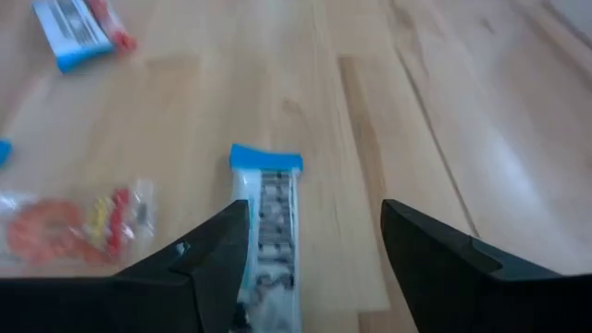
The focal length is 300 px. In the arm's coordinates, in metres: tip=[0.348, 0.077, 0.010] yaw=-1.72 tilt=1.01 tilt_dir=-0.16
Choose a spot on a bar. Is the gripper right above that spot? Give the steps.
Bar: pixel (269, 222)
Spot straight below the gripper: (317, 240)
Error right in the picture ≈ -0.020 m
Error up in the picture ≈ 0.004 m
Picture right, in the arm's axes = (cos(yaw), sin(yaw)) = (cos(-1.72), sin(-1.72)) = (-0.149, -0.989)
Picture up, in the arm's axes = (-sin(yaw), cos(yaw)) = (0.989, -0.149)
Move = error right · picture right + error up · picture up = -0.020 · (-0.149, -0.989) + 0.004 · (0.989, -0.149) = (0.007, 0.019) m
New position = tip + move = (0.348, 0.077) + (0.007, 0.019) = (0.355, 0.096) m
Distance to move = √(0.007² + 0.019²) = 0.02025 m
Lined up (within 0.02 m)? 0.02025 ≥ 0.02, so no
